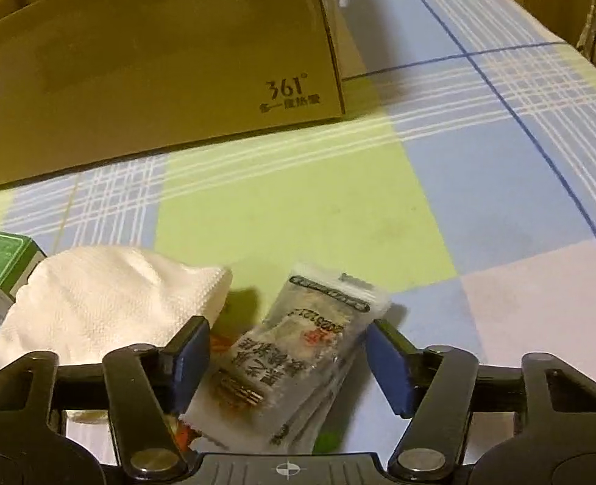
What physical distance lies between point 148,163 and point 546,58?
0.300 m

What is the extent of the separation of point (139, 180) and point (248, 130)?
8.1cm

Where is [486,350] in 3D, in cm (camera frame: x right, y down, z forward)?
(7.6, 4.4, 17.0)

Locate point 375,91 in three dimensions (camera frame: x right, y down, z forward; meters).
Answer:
(0.053, -0.101, 0.293)

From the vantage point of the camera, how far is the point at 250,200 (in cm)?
25.5

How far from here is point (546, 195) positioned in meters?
0.210

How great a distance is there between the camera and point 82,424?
0.583 ft

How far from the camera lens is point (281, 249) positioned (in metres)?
0.228

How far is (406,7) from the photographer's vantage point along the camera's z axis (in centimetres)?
36.0

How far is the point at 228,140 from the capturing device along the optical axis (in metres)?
0.294

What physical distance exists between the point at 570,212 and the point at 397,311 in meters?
0.104

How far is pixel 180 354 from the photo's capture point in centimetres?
10.8

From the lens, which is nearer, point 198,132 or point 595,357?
point 595,357

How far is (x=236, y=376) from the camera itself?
14.5 centimetres

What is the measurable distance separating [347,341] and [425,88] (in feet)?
0.646

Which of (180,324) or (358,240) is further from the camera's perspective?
(358,240)

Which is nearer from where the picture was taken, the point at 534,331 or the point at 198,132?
the point at 534,331

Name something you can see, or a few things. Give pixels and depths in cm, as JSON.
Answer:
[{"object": "white cloth", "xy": [105, 303], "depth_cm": 16.7}, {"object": "open cardboard box", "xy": [142, 65], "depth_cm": 24.4}]
